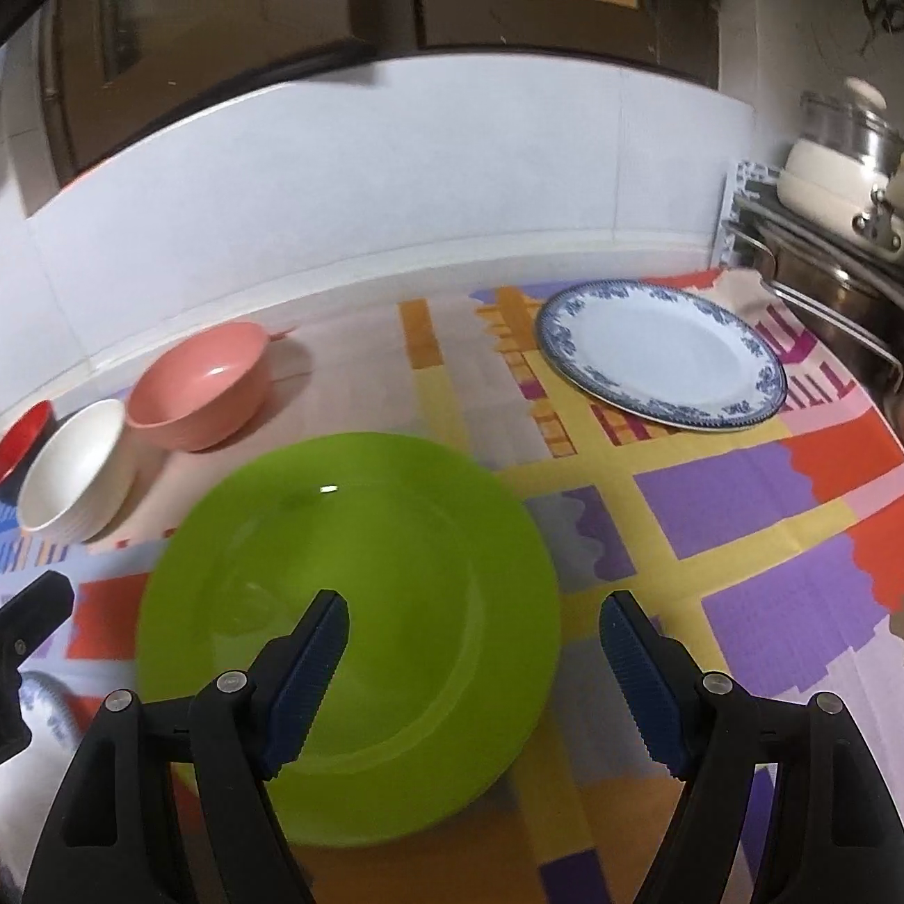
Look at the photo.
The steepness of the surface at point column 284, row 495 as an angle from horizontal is 24 degrees.
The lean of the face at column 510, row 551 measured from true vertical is 73 degrees.
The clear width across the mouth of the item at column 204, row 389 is 0.12 m.
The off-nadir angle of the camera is 44 degrees.
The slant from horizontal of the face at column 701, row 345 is 2 degrees.
